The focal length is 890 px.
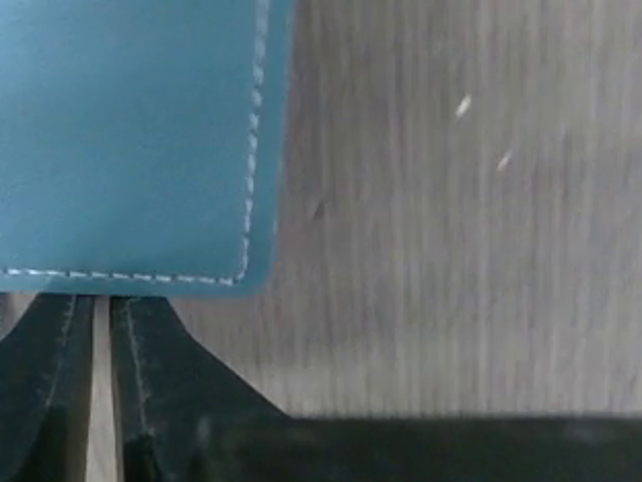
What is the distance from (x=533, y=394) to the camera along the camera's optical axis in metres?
0.17

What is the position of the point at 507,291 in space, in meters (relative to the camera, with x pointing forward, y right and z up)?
(0.160, 0.030, -0.008)

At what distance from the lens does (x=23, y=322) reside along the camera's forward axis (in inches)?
4.25

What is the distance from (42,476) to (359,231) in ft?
0.27

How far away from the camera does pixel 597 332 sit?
167 mm

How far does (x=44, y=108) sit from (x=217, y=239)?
29 millimetres

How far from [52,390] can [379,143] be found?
72 mm

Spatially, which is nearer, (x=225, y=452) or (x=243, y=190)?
(x=225, y=452)

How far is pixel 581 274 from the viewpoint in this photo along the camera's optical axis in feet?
0.53

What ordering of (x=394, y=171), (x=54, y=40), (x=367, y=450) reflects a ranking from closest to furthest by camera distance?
(x=367, y=450)
(x=54, y=40)
(x=394, y=171)

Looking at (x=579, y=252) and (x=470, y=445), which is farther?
(x=579, y=252)

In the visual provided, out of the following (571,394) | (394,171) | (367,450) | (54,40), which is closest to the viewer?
(367,450)

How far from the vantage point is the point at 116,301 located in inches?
4.85

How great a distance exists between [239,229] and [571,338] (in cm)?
7.3

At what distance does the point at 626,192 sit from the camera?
0.15 metres

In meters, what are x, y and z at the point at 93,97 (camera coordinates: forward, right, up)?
(0.107, -0.028, 0.018)

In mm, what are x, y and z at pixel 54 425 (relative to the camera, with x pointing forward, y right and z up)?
(86, -26, -18)

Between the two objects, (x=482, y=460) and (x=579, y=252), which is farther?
(x=579, y=252)

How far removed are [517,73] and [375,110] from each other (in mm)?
21

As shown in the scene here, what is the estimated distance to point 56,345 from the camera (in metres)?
0.10

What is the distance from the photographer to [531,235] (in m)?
0.15

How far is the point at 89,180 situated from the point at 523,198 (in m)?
0.07

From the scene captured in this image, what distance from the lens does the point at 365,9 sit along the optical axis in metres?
0.13
